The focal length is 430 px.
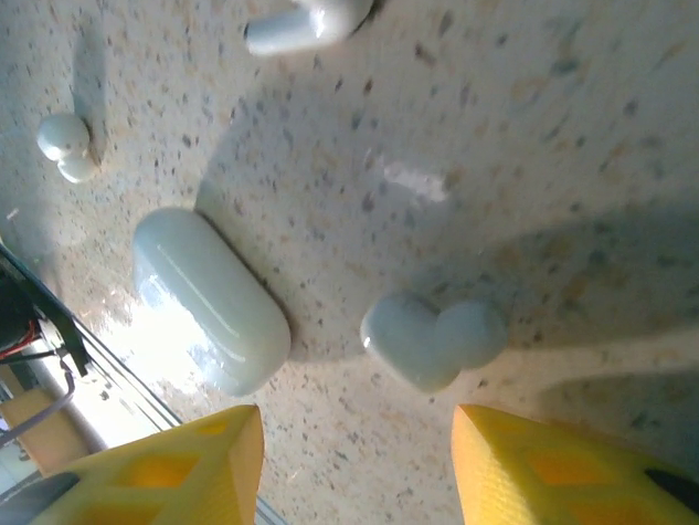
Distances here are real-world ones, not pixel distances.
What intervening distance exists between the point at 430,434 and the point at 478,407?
0.027 meters

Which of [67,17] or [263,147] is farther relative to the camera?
[67,17]

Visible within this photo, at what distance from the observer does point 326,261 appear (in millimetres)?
104

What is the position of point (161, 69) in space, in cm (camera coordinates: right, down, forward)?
(-4.9, -5.1, 11.3)

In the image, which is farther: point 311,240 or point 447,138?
point 311,240

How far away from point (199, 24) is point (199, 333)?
76 mm

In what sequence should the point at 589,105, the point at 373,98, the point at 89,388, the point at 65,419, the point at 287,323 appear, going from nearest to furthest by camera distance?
the point at 589,105
the point at 373,98
the point at 287,323
the point at 89,388
the point at 65,419

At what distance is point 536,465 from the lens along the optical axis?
0.227ft

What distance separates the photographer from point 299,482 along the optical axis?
0.179 m

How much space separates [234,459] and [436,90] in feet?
0.227

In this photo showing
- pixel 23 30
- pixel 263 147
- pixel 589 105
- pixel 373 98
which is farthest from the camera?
pixel 23 30

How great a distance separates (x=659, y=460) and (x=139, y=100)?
14.9 centimetres

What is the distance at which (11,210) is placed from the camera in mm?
301

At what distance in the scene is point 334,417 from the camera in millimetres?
136

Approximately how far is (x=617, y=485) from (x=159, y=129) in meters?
0.135

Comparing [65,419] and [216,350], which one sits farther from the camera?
[65,419]

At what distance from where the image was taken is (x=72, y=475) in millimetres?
63

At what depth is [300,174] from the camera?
0.317ft

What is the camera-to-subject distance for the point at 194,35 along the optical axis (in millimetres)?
99

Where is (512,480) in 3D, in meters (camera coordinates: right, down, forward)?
(0.023, 0.031, 0.061)

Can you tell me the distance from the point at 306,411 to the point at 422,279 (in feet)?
0.267

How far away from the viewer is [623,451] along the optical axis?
2.61 inches

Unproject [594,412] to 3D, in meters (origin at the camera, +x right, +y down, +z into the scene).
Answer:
(0.043, 0.026, 0.075)
